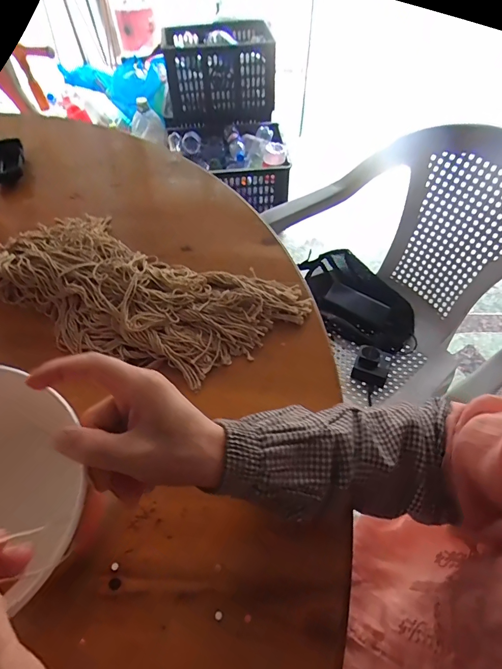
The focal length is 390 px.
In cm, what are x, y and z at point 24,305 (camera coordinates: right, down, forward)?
(-28.5, -3.6, 49.2)

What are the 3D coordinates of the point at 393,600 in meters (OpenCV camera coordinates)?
(0.146, 0.271, 0.398)

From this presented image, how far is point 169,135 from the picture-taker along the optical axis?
153.3 centimetres

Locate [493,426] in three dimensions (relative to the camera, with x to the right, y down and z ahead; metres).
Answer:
(0.187, 0.071, 0.301)

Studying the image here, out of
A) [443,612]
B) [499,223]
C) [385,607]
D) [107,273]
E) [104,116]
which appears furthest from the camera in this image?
[104,116]

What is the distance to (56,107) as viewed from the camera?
1730mm

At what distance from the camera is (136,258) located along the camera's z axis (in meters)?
0.49

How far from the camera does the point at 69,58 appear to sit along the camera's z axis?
220.8 centimetres

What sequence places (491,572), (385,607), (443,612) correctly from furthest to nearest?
(385,607) > (443,612) > (491,572)

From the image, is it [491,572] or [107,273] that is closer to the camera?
[491,572]

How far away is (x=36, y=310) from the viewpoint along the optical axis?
0.49 metres

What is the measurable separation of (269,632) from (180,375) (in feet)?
0.81

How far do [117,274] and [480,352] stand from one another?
1304 mm

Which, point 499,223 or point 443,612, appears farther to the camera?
point 499,223

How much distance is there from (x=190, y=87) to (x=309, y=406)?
152.9 cm

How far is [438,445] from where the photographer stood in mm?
329

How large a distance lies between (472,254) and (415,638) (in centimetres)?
71.7

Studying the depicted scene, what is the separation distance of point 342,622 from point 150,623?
15.4 centimetres

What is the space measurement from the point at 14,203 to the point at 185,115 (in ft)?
3.75

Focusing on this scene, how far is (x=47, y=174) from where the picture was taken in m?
0.68

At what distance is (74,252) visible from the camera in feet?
1.60

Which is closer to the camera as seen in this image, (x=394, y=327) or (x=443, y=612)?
(x=443, y=612)

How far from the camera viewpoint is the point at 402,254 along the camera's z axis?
92.9cm
